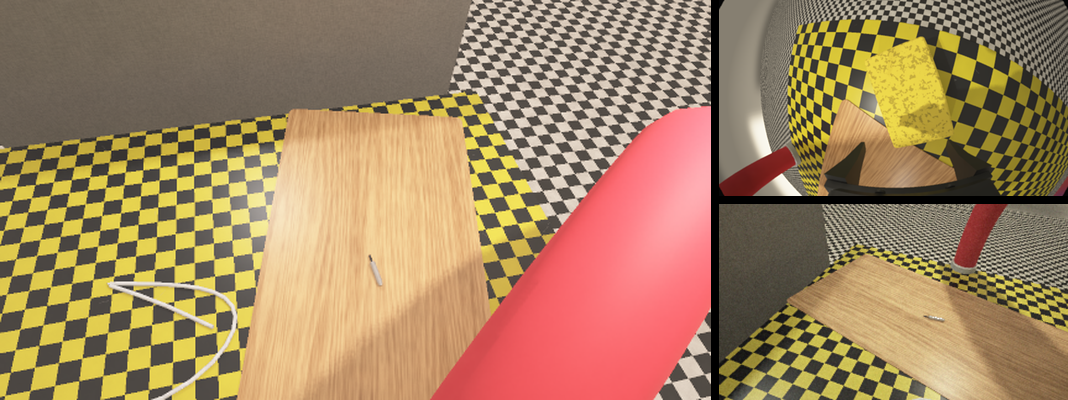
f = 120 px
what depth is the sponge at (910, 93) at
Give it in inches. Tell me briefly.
Close to 4.9 in.
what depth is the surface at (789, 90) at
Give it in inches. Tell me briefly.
Close to 10.0 in.
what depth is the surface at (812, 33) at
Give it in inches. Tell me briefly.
Close to 8.0 in.
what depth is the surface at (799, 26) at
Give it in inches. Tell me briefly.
Close to 8.5 in.
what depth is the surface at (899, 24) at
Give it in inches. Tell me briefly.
Close to 6.0 in.
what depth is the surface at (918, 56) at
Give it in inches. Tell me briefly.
Close to 4.6 in.
